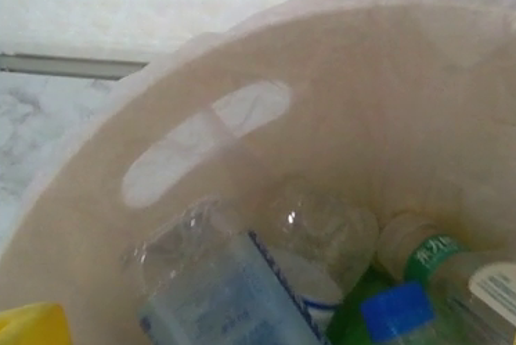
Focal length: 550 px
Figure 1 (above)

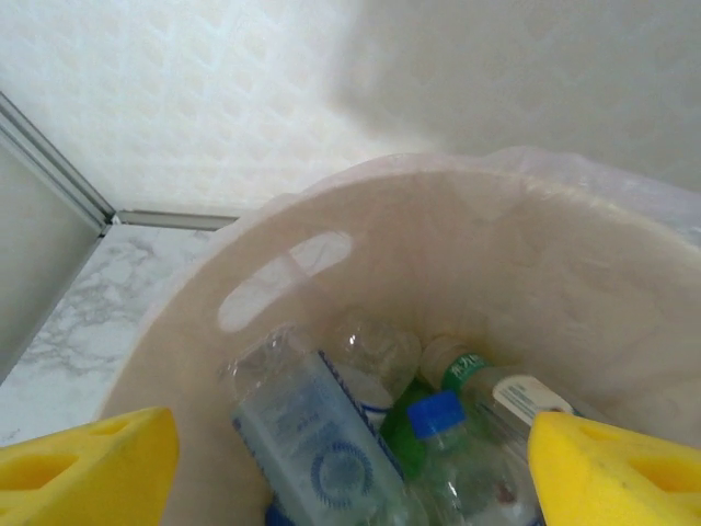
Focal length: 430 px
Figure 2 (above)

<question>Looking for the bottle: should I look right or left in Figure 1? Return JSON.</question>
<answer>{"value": "right"}</answer>
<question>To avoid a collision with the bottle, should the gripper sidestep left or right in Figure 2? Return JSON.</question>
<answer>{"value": "left"}</answer>
